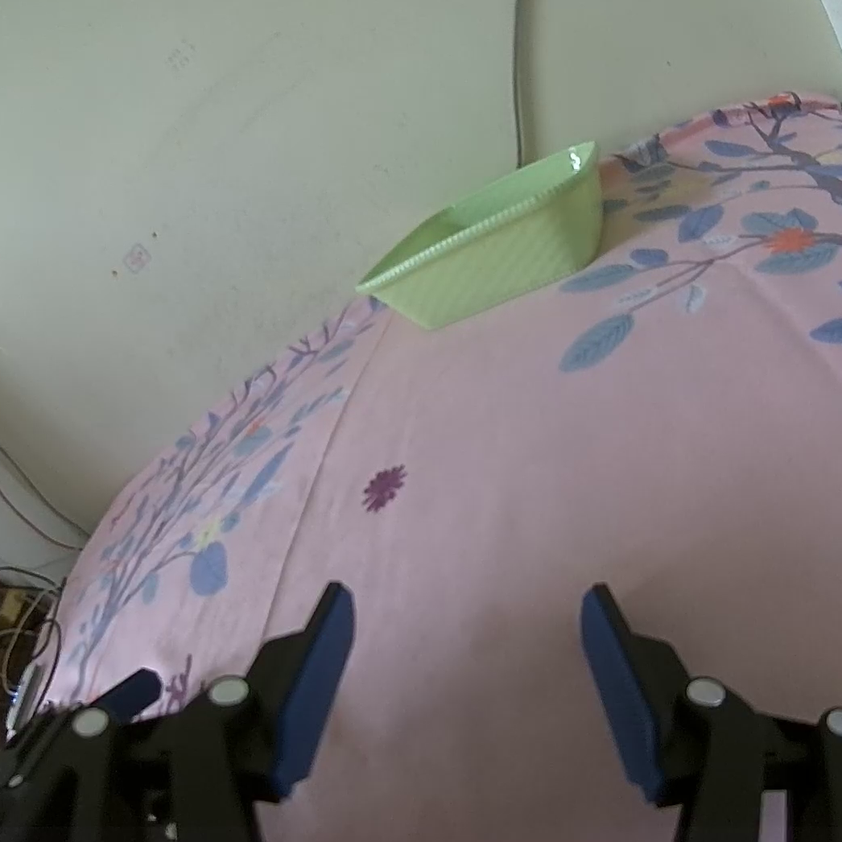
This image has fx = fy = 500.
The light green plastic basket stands 5.3 centimetres high.
